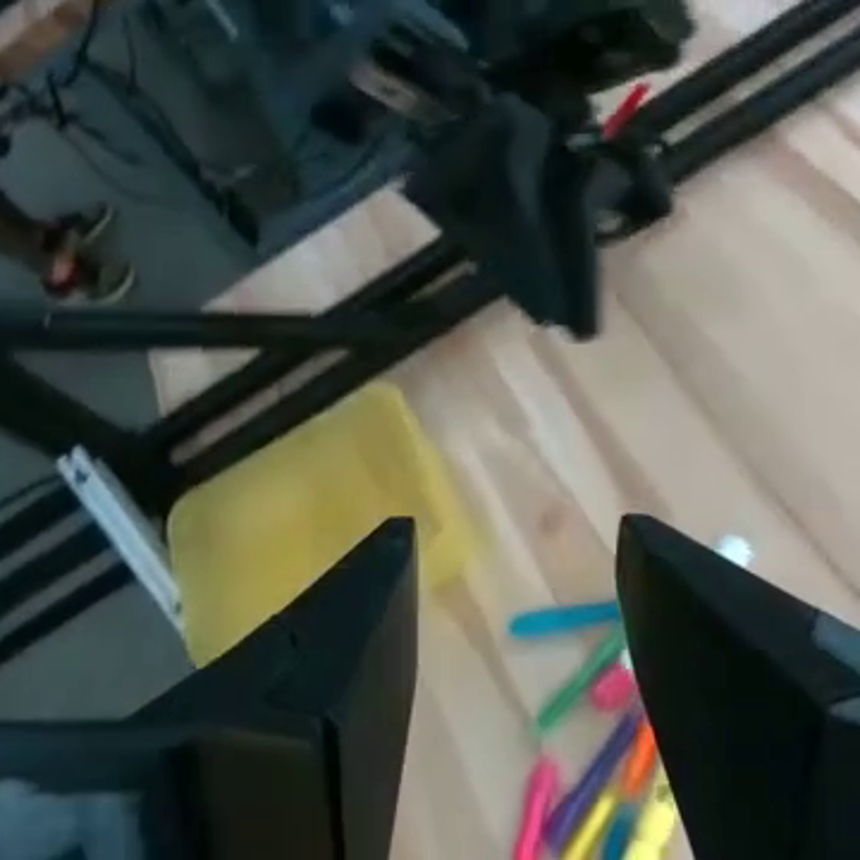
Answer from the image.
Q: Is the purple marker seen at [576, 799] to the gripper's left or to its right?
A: right
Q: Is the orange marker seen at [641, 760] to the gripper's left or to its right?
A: right
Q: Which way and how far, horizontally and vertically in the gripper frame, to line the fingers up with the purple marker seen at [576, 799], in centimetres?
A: right 5.1; down 27.3
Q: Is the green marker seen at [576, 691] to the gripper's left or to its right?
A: right
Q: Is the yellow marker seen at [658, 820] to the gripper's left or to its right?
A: right
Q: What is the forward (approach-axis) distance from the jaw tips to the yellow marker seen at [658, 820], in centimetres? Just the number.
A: 19.9
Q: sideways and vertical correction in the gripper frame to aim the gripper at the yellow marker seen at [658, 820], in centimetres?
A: right 8.9; down 26.6
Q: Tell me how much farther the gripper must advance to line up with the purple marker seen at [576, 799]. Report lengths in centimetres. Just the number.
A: 21.9
